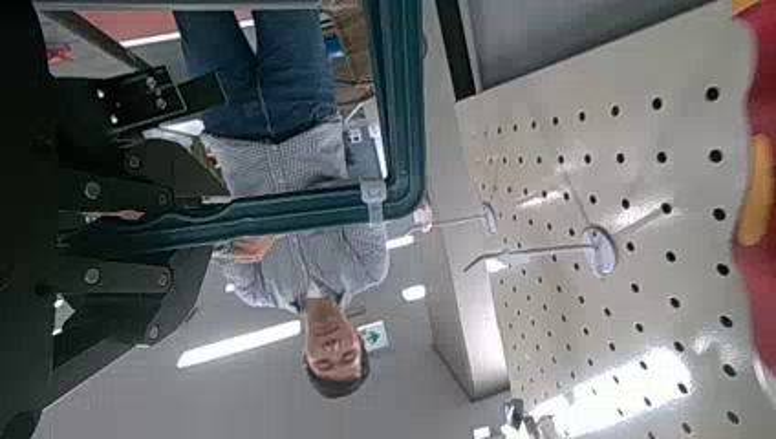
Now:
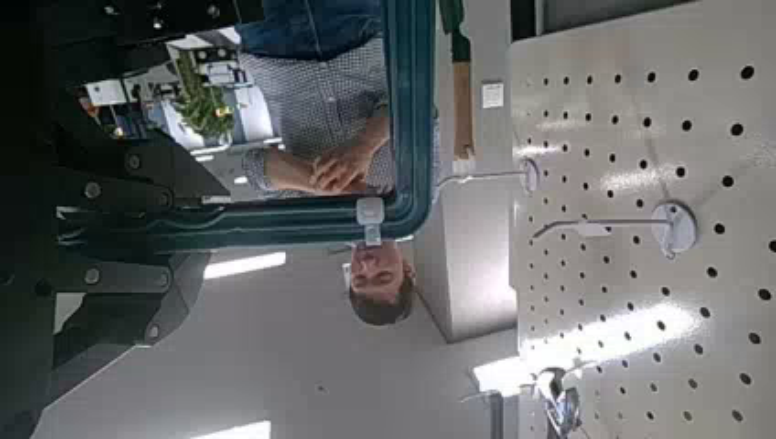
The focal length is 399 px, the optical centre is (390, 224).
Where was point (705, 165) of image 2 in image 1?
[608, 191]
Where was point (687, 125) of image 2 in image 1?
[587, 158]
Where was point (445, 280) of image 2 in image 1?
[461, 334]
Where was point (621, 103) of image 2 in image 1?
[540, 145]
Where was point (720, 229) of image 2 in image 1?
[630, 247]
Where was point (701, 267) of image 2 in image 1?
[627, 285]
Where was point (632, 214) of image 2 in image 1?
[566, 242]
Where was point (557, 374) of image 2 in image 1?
[517, 404]
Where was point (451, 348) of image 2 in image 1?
[473, 406]
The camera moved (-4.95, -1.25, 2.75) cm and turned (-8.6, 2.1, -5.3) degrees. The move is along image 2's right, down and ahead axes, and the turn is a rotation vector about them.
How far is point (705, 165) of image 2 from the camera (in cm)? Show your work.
Same point in image 1: (608, 191)
Lens distortion: small
Without the rotation = (608, 191) rotated by (8.6, -2.1, 5.3) degrees = (598, 151)
Disparity in x = 598 - 705 = -107 px
Pixels from centre = 598 - 390 = 208 px
Depth = (focal length * move right - pixels from centre * move ahead) / disparity = (399 * (-4.95) - 208 * 2.75) / (-107) = (-1975.05 - 572) / (-107) = -2547.05 / (-107) = 23.8 cm
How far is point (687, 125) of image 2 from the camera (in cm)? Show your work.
Same point in image 1: (587, 158)
Lens distortion: small
Without the rotation = (587, 158) rotated by (8.6, -2.1, 5.3) degrees = (583, 115)
Disparity in x = 583 - 687 = -104 px
Pixels from centre = 583 - 390 = 193 px
Depth = (focal length * move right - pixels from centre * move ahead) / disparity = (399 * (-4.95) - 193 * 2.75) / (-104) = (-1975.05 - 530.75) / (-104) = -2505.8 / (-104) = 24.1 cm
